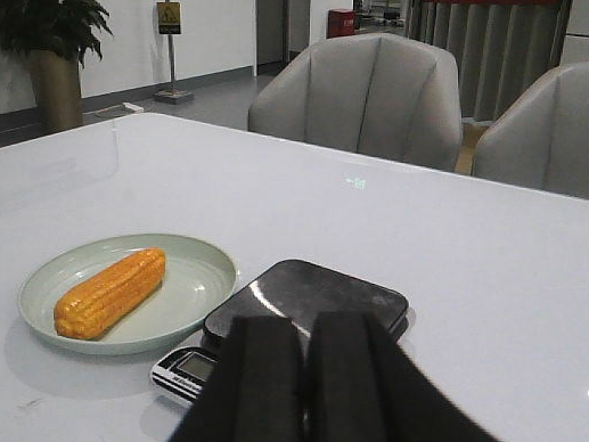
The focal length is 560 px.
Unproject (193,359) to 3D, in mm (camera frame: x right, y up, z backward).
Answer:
(-79, -107, -440)

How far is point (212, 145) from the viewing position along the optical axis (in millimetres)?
1021

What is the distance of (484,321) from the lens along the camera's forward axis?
1.753 feet

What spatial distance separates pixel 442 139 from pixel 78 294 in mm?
808

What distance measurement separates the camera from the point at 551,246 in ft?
2.23

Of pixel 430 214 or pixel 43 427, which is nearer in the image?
pixel 43 427

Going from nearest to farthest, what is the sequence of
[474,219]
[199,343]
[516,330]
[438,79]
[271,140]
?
[199,343]
[516,330]
[474,219]
[271,140]
[438,79]

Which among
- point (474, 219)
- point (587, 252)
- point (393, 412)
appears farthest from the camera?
point (474, 219)

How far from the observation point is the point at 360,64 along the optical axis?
1264 mm

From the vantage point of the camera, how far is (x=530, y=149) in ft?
3.51

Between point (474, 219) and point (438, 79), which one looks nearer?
point (474, 219)

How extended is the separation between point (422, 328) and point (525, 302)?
0.406 feet

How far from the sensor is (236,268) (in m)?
0.55

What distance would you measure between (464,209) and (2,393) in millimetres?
590

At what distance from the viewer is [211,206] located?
0.77m

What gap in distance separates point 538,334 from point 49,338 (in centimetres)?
42.3

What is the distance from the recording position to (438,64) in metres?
1.18

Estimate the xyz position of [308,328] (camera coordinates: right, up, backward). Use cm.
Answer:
(1.1, -8.7, -45.4)

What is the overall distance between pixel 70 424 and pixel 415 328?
29.7 centimetres

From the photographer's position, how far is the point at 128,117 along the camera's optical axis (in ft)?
3.89

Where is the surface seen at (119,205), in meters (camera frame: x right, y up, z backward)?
(-0.238, 0.021, -0.761)

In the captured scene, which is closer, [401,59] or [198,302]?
[198,302]

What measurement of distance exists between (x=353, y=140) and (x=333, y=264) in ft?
2.35
